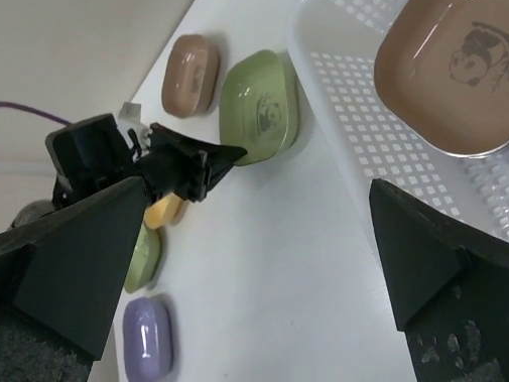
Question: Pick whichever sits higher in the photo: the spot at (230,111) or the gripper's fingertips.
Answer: the spot at (230,111)

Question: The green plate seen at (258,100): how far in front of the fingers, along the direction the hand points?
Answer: about 32.0cm

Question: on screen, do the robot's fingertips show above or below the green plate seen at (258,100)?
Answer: below

